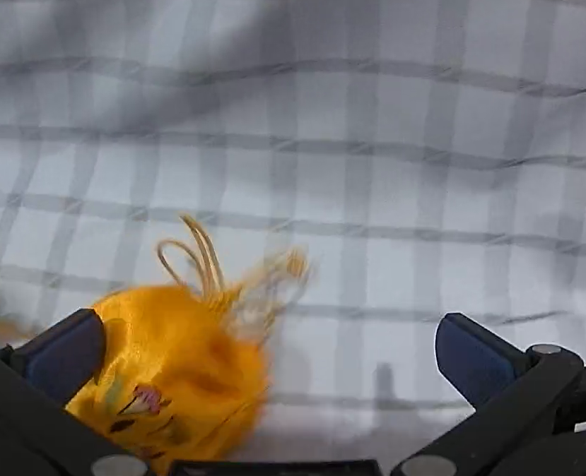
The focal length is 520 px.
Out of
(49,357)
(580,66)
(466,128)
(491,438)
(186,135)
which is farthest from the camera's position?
(186,135)

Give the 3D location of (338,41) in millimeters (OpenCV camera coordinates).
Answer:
(17, -72, 185)

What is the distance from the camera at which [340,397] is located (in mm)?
204

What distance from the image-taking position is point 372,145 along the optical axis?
21.8cm

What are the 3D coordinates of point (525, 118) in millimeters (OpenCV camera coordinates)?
(92, -46, 191)

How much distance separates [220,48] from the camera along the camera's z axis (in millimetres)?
192

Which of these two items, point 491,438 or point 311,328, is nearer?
point 491,438

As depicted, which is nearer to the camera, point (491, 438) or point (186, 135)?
point (491, 438)

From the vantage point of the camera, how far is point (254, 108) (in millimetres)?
214

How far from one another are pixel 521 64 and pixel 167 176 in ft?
0.531

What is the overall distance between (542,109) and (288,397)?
0.493ft

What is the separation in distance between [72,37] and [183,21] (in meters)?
0.055

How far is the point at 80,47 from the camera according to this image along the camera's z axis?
0.207 m

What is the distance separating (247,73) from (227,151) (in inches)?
1.71

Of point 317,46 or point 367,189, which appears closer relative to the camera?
point 317,46

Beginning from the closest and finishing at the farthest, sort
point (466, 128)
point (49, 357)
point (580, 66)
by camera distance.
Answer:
point (49, 357) → point (580, 66) → point (466, 128)

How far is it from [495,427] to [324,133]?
16.8cm

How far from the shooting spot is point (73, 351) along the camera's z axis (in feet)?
0.358

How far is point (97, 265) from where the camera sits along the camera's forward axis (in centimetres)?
22.6

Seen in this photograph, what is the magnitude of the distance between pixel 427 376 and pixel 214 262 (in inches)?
4.04

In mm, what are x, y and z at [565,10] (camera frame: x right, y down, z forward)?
(97, -78, 156)

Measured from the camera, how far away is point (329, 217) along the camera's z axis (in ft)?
0.776

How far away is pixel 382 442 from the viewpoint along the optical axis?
19.4 centimetres
